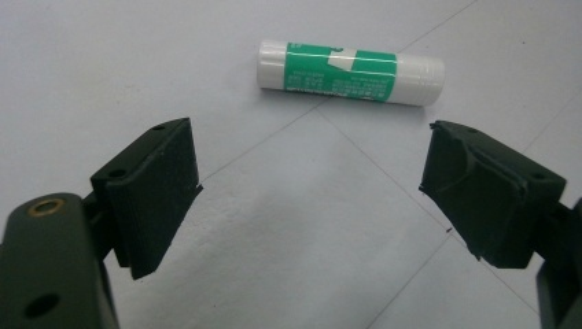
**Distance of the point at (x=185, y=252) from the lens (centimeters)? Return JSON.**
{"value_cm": 12.5}

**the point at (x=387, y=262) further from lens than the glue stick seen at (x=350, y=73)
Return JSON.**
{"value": false}

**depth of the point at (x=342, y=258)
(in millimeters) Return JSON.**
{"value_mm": 127}

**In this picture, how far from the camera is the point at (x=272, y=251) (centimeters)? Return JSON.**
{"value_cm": 12.7}

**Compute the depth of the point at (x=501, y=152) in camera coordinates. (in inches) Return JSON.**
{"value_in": 3.0}

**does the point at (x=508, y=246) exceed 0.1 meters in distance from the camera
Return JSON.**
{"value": false}

